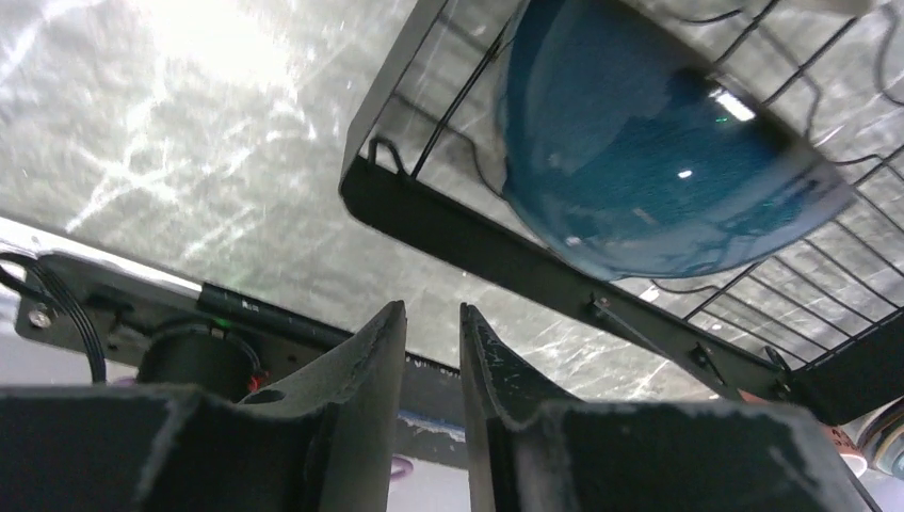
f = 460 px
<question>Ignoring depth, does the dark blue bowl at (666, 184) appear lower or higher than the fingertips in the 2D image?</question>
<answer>higher</answer>
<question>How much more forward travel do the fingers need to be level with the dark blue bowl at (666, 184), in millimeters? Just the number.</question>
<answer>26</answer>
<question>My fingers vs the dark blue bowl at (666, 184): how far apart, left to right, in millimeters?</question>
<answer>right by 72</answer>
